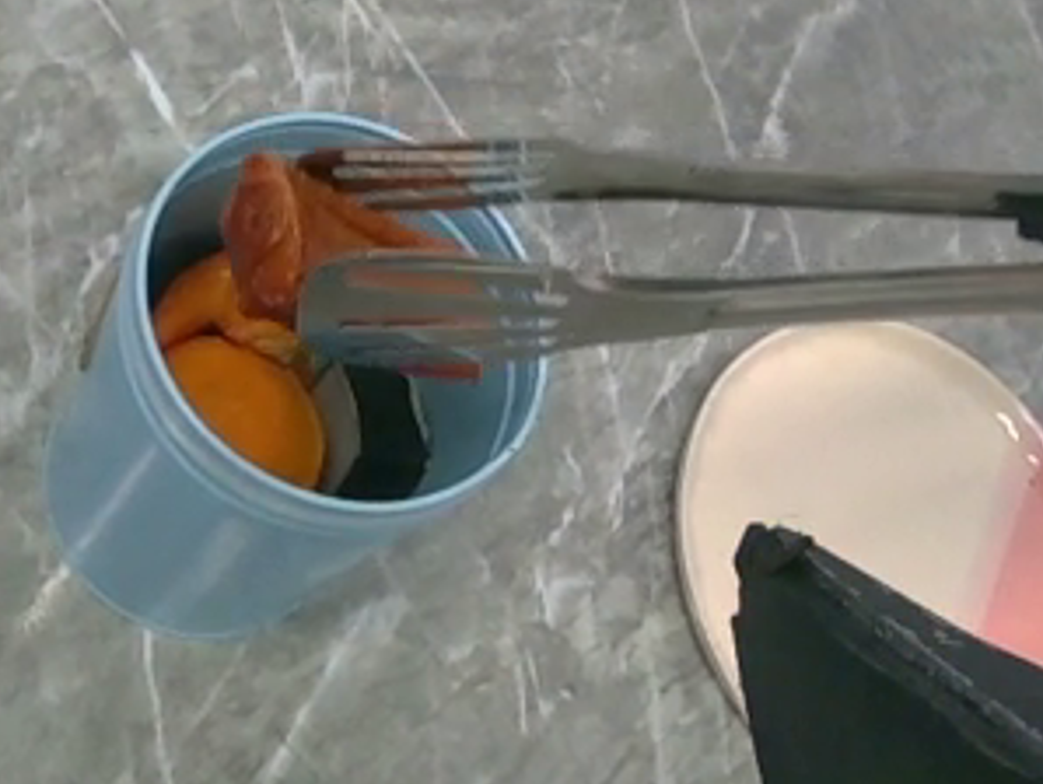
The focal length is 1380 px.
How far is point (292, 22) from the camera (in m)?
0.55
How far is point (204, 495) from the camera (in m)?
0.33
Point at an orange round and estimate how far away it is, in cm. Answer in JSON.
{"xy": [253, 404], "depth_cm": 36.9}
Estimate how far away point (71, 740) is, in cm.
42.3
